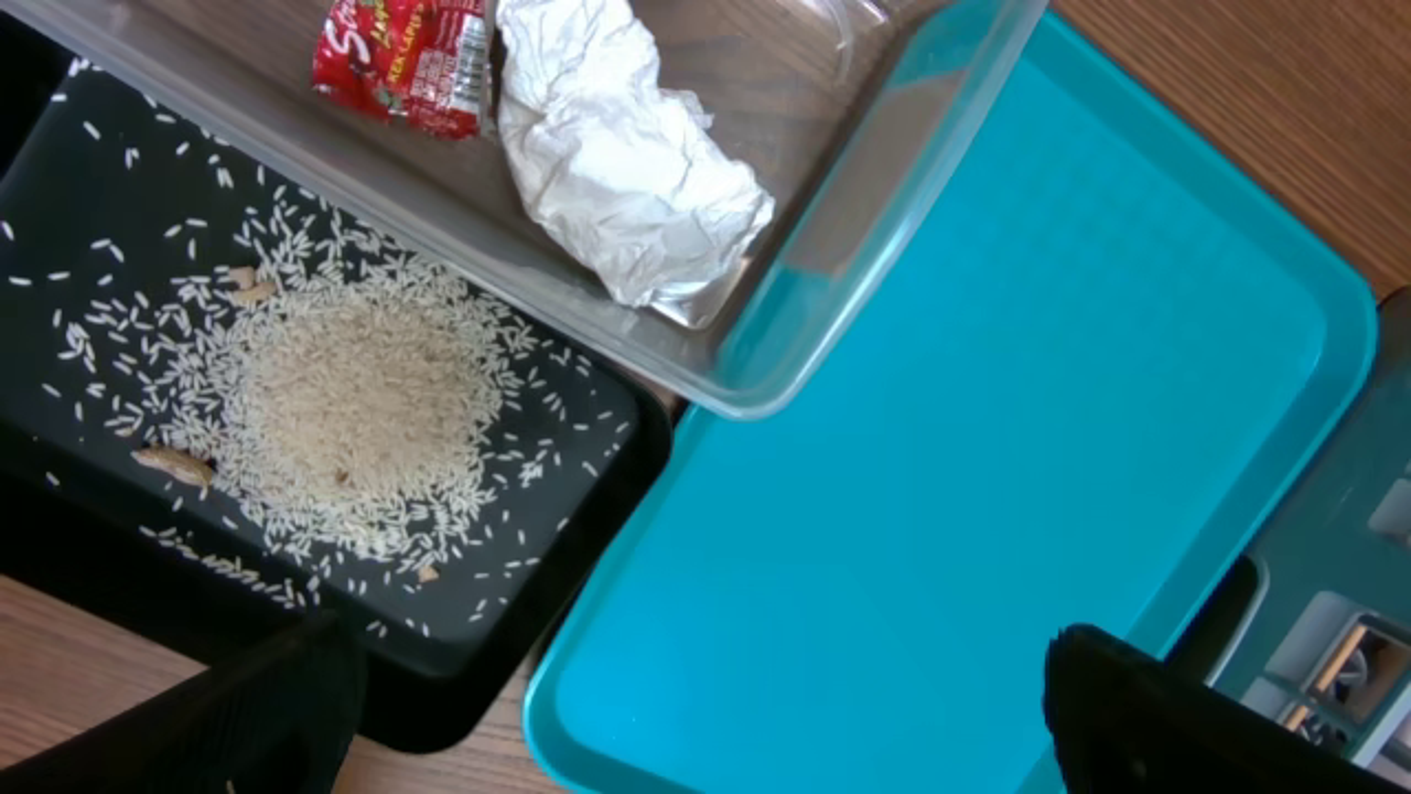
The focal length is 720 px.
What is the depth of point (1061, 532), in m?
0.38
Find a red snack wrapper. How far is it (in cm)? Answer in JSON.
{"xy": [404, 47], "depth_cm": 25.6}
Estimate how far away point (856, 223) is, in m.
0.24
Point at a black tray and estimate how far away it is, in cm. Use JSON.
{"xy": [84, 195], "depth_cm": 26.3}
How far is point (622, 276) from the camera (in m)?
0.27
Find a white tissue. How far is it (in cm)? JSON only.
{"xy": [649, 206], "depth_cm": 25.6}
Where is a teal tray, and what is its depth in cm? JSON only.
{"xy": [1017, 477], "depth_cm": 36.4}
